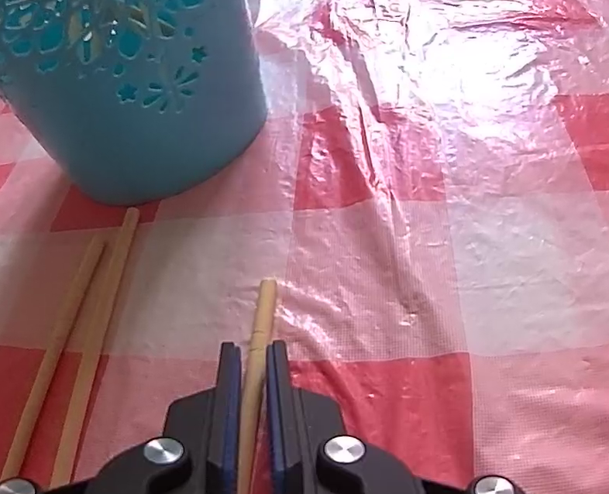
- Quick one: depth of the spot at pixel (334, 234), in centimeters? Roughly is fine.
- It's roughly 16cm from the lens.
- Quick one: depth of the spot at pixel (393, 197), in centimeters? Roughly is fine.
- The spot at pixel (393, 197) sits about 16cm away.
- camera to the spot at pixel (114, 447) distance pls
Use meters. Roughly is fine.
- Somewhere near 0.12m.
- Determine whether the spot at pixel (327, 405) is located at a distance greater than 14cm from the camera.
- nope
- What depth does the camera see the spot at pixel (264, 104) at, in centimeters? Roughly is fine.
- Roughly 20cm.
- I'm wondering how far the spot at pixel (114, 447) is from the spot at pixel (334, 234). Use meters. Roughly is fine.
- Roughly 0.10m in a straight line.
